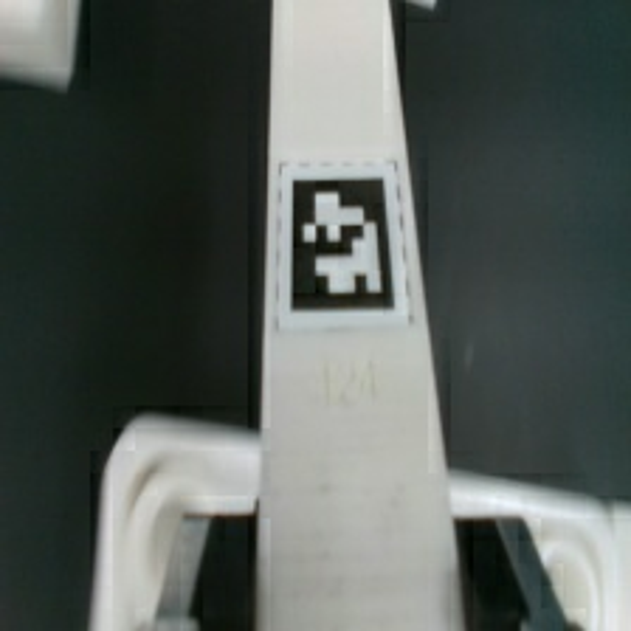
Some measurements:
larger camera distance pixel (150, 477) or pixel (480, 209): Pixel (480, 209)
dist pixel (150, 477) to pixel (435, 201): 16 cm
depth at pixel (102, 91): 21 cm
